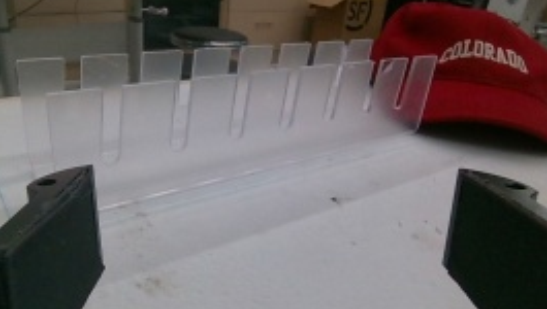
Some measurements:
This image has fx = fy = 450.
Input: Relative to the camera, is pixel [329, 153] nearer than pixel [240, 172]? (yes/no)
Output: no
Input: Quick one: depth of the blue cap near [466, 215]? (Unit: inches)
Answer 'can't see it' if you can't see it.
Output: can't see it
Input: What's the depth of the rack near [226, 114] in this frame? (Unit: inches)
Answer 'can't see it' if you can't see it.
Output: 10.1 inches
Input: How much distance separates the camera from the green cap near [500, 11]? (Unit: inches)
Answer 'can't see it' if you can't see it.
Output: can't see it
